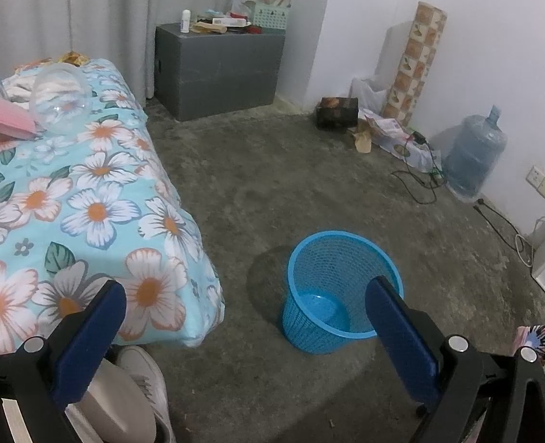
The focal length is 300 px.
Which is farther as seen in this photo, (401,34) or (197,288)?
(401,34)

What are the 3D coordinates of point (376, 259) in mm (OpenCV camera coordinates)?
(231, 87, 633)

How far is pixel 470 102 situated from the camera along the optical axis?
4.048 ft

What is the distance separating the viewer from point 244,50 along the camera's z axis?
118.0 centimetres

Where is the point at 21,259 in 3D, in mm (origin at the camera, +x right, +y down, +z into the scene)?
(-185, 33, 162)

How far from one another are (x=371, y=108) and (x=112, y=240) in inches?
65.04

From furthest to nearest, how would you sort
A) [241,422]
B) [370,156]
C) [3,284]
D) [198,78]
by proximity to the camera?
[370,156] → [198,78] → [241,422] → [3,284]

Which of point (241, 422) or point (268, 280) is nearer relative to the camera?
point (241, 422)

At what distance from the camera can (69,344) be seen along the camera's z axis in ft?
0.20

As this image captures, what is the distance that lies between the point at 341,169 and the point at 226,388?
958 mm

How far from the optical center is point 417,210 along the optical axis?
3.754ft

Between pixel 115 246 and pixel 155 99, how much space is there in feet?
4.62

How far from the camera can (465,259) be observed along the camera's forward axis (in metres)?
1.00

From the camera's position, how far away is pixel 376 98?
151.6 cm

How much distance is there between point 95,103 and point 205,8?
4.134ft

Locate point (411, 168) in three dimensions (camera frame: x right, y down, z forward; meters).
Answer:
(0.707, -0.253, 1.369)

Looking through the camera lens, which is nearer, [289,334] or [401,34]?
[289,334]

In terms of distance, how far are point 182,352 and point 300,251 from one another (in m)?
0.34

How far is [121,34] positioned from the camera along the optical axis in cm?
98.7

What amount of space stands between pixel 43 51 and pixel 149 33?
49.6 cm

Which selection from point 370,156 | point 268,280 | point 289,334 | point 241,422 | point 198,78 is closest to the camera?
point 241,422

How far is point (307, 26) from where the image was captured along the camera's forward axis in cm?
124.8

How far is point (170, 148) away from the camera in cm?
109.2
